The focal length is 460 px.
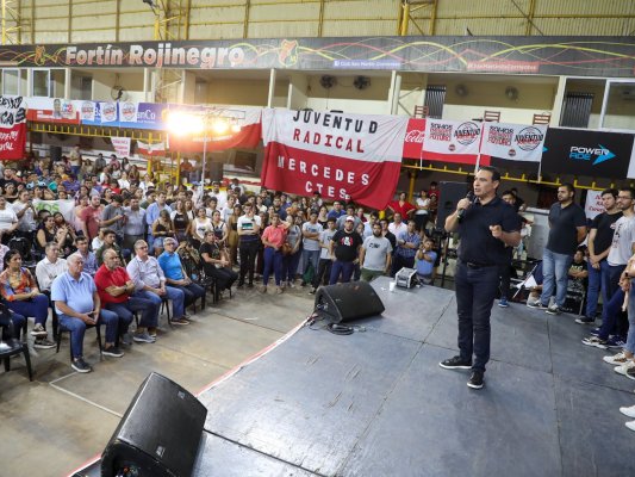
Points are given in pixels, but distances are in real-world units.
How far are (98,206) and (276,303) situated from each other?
3.74 metres

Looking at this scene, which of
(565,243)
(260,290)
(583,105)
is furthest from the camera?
(583,105)

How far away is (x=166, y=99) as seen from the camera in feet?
57.4

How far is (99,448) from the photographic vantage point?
12.6 feet

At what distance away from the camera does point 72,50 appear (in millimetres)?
18613

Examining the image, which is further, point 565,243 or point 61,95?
point 61,95

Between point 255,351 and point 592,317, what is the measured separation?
4220 millimetres

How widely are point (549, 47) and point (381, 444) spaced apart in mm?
11845

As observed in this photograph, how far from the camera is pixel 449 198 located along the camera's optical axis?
271 inches

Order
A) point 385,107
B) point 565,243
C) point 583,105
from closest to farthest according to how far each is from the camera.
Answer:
point 565,243, point 583,105, point 385,107

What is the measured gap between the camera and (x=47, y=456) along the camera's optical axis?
12.1 ft

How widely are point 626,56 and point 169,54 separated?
1391 cm

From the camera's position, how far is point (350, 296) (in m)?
5.11

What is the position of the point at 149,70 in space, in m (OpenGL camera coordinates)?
(-6.45, 6.42, -17.64)

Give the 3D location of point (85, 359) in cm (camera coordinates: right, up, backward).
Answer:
(-273, -142, -539)

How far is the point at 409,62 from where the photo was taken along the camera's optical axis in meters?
13.1

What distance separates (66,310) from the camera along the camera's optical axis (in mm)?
5117

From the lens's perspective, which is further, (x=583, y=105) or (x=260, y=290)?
(x=583, y=105)

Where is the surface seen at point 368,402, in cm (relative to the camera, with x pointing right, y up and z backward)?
(38, -120, -341)

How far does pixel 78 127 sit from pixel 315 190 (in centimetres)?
1258

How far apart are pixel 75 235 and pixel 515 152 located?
887 cm

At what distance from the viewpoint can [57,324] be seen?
221 inches
